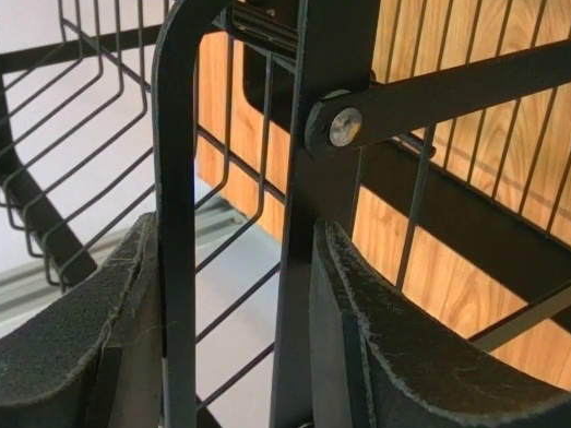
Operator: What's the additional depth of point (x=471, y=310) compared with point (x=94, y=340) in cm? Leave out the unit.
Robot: 39.1
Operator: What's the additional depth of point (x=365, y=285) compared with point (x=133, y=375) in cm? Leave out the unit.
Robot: 3.0
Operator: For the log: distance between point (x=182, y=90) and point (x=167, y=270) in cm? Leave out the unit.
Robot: 3.0
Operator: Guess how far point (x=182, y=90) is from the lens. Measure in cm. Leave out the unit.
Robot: 11.6
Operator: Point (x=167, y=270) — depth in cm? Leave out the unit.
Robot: 11.2
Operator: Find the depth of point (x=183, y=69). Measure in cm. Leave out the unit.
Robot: 11.5
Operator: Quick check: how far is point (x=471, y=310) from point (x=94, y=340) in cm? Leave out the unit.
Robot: 41.9
